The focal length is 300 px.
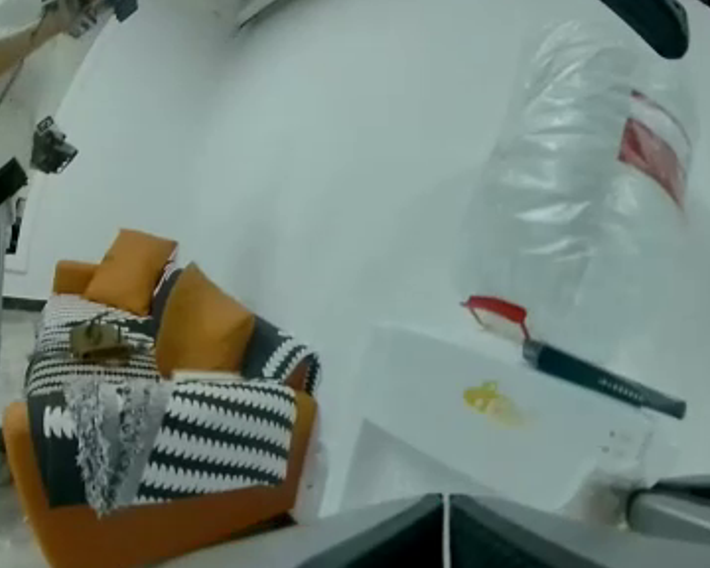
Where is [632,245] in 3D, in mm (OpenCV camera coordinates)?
(241, -50, 196)

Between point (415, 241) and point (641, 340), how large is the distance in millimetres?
518

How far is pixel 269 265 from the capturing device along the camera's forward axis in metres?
1.08

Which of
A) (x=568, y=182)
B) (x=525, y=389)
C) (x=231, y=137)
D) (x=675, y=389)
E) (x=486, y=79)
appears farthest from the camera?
(x=231, y=137)

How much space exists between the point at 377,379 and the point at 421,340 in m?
0.06

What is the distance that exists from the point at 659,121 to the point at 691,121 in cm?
9.2

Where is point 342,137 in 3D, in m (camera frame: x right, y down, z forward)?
(-0.058, -0.482, 0.997)

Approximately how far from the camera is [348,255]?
0.83m

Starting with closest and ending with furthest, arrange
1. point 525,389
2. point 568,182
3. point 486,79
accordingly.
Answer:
1. point 525,389
2. point 568,182
3. point 486,79

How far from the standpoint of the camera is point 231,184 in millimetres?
1498

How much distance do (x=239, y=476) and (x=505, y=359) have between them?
0.61m

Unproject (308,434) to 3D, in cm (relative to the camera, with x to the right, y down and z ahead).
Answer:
(-14.4, 39.9, 76.3)

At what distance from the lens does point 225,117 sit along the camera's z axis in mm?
1926

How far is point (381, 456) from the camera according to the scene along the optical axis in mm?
277

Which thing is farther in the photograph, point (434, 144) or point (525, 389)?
point (434, 144)

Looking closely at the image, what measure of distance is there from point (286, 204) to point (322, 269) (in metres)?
0.35

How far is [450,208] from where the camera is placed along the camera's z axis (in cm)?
65.6

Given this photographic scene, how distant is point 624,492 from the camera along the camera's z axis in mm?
72

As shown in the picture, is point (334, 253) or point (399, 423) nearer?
point (399, 423)

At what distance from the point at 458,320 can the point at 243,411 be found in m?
0.49

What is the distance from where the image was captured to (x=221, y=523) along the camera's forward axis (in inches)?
22.88

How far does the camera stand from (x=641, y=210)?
7.70 inches

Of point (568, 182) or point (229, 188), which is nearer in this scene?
point (568, 182)
